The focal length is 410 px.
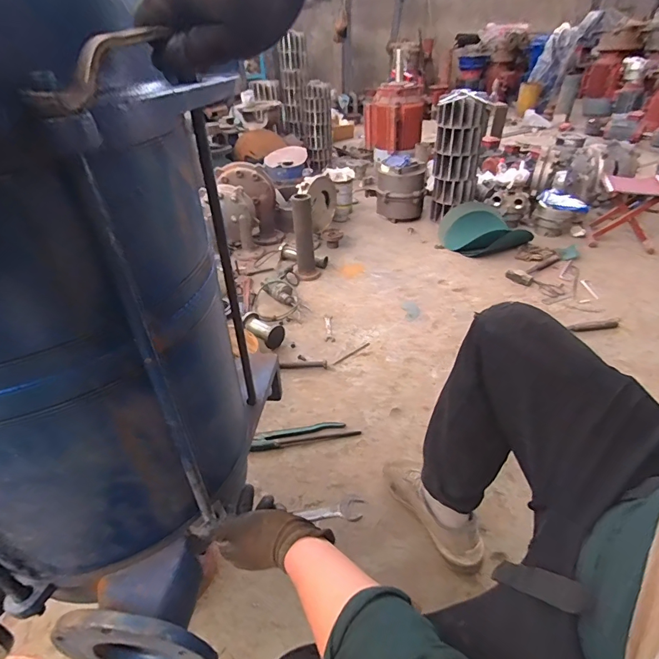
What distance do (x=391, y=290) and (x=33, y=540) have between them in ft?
4.832

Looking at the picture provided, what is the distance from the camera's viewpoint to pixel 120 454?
43.1 centimetres

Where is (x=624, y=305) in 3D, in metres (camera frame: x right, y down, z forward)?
(1.150, -0.094, 1.585)

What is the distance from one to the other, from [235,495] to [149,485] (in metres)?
0.165

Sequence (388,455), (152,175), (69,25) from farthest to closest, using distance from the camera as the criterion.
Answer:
(388,455), (152,175), (69,25)

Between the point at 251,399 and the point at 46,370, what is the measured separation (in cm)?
41.2

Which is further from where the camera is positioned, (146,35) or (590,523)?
(590,523)

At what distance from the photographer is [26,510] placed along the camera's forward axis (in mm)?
418

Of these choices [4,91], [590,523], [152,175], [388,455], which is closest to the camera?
[4,91]

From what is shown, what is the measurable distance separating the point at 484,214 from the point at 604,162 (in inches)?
26.88

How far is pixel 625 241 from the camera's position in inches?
76.91

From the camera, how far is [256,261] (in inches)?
78.12

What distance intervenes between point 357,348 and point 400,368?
17.3 cm

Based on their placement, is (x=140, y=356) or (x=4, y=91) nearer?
(x=4, y=91)

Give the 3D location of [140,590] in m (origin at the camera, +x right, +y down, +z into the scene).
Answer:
(-0.235, 0.326, 0.506)

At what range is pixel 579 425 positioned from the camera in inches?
20.89

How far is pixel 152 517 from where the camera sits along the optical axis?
0.502 metres

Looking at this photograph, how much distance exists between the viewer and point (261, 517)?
0.530 m

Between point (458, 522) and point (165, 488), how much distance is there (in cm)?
58.7

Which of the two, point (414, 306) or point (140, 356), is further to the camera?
point (414, 306)

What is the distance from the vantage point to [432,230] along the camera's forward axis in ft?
7.026

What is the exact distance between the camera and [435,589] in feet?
2.729

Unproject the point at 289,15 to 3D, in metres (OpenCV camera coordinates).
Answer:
(-0.028, -0.217, 0.281)
